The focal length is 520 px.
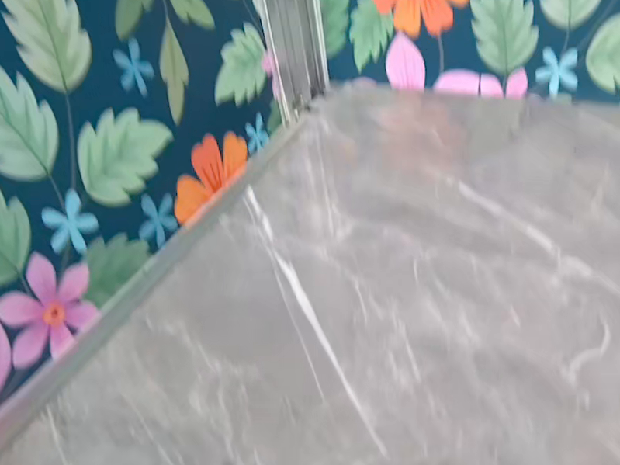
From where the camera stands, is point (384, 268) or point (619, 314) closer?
point (619, 314)

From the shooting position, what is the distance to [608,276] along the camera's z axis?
0.237 m

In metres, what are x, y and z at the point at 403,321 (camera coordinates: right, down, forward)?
(0.045, 0.040, 0.240)

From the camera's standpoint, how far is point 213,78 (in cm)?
41.2

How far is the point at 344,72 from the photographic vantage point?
1.627 feet

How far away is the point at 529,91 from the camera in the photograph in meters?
0.417

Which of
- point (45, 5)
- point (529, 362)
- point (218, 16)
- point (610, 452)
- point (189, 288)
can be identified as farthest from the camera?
point (218, 16)

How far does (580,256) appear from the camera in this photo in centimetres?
25.3

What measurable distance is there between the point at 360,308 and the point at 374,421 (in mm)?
65

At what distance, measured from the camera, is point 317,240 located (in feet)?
1.011

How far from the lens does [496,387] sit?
7.83 inches

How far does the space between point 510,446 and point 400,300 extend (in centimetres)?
9.2

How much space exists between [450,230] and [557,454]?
142mm

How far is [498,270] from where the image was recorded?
25.6cm

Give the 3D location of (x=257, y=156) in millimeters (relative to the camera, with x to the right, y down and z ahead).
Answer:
(-35, -50, 413)

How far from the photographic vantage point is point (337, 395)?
0.213 m

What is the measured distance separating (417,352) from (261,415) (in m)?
0.071

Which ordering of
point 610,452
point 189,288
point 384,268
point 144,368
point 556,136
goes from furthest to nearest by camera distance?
point 556,136, point 189,288, point 384,268, point 144,368, point 610,452

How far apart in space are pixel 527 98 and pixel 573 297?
236 mm

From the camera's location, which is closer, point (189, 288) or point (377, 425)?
point (377, 425)

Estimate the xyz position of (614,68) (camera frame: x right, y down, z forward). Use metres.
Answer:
(0.229, -0.115, 0.377)

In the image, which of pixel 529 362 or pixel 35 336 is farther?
pixel 35 336

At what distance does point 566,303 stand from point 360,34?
1.037 feet
